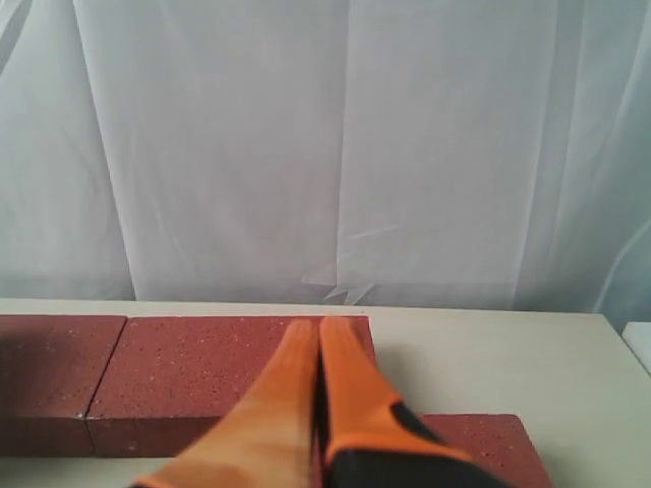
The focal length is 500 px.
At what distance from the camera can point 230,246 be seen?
0.569 meters

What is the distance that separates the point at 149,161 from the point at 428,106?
0.943 feet

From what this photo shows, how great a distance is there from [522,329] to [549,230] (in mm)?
117

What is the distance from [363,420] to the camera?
0.075 metres

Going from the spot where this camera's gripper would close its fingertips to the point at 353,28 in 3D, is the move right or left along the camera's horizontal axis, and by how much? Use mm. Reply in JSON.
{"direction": "right", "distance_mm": 27}

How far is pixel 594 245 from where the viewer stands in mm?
568

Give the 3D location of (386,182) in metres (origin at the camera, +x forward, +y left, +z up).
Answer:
(0.528, -0.065, 0.043)

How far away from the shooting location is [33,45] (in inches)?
18.38

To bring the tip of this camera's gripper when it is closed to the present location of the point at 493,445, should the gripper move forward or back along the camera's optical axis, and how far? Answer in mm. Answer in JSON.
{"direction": "forward", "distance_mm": 264}

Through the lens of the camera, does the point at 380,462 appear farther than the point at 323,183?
No

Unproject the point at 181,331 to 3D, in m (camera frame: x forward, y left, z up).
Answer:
(0.476, 0.135, -0.103)

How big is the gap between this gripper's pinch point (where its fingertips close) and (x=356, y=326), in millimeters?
379

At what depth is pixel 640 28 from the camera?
445 mm

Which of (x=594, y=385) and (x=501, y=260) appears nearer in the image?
(x=594, y=385)

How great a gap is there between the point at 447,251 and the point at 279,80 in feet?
0.875

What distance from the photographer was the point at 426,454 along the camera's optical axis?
0.066m

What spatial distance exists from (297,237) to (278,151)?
10.5cm

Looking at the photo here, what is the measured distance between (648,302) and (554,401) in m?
0.220

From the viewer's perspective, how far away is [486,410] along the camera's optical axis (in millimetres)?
474

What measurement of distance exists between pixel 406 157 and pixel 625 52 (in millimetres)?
214

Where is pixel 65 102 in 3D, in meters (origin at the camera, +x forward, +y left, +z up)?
(0.491, 0.251, 0.118)

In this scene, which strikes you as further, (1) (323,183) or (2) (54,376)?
(1) (323,183)

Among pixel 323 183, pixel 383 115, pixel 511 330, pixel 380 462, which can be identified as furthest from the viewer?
pixel 511 330

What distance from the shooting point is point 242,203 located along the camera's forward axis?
0.542 metres

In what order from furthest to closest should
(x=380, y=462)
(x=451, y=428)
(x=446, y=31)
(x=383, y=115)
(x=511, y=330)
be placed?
(x=511, y=330) > (x=383, y=115) > (x=446, y=31) > (x=451, y=428) > (x=380, y=462)

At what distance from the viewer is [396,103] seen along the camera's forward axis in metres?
0.484

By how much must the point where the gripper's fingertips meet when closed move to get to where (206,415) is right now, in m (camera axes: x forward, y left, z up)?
(0.278, 0.092, -0.120)
